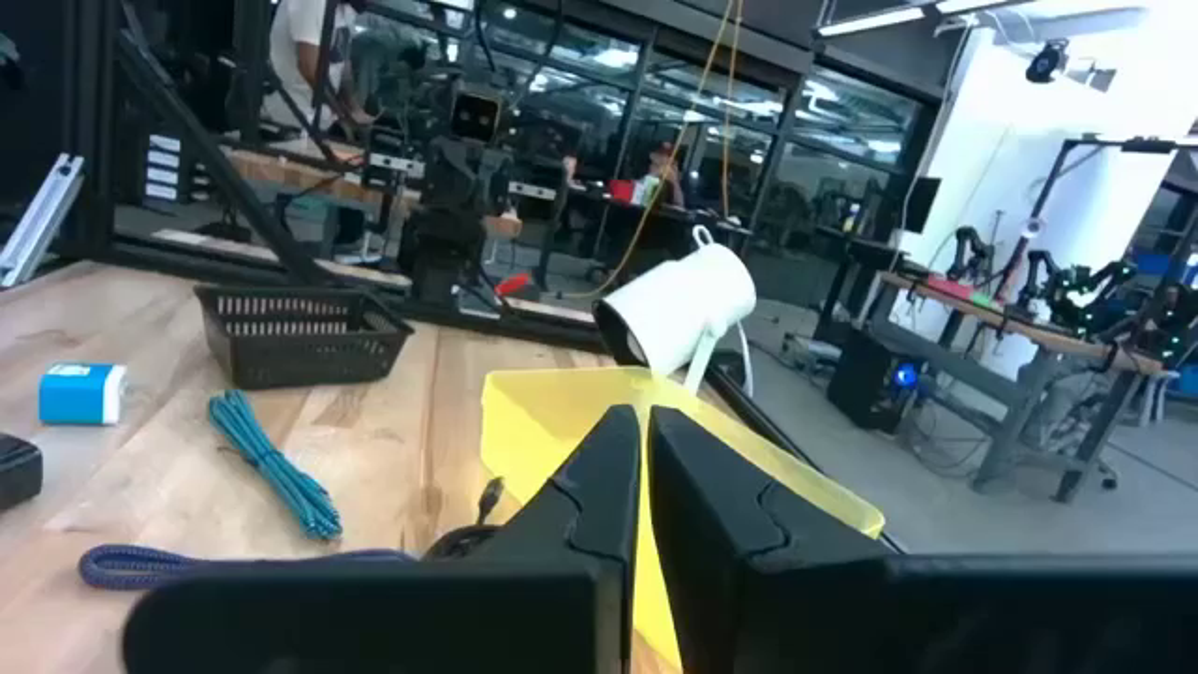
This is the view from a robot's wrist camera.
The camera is 25.1 centimeters above the tabletop.
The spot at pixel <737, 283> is 14.7 centimeters above the tabletop.
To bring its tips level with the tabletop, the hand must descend 20.4 centimeters.
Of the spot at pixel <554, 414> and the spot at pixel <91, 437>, the spot at pixel <554, 414> is higher.
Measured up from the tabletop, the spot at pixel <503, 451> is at 1.8 centimeters.
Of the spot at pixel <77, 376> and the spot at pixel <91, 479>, the spot at pixel <77, 376> is higher.
